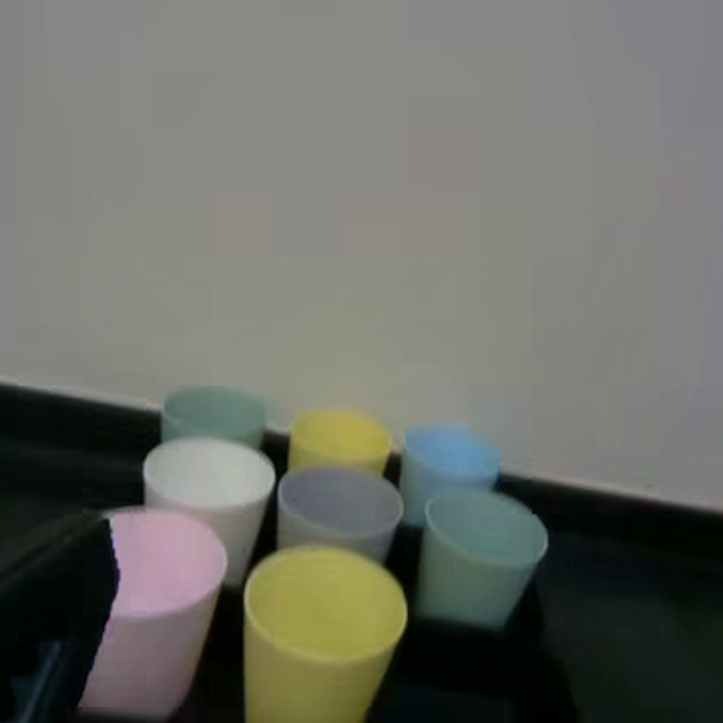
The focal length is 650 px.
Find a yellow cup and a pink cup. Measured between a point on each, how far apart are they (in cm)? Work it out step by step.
Yellow cup: at (326, 605), depth ≈ 33.2 cm
Pink cup: at (169, 551), depth ≈ 33.2 cm
Offset in the image plane ≈ 8.5 cm
Depth offset = 33.2 − 33.2 = 0.0 cm
Straight-line distance = √(offset in the image plane² + depth offset²) = √(8.5² + 0.0²) = 8.5 cm
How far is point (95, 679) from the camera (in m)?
0.29
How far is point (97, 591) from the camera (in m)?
0.09
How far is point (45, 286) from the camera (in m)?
0.50
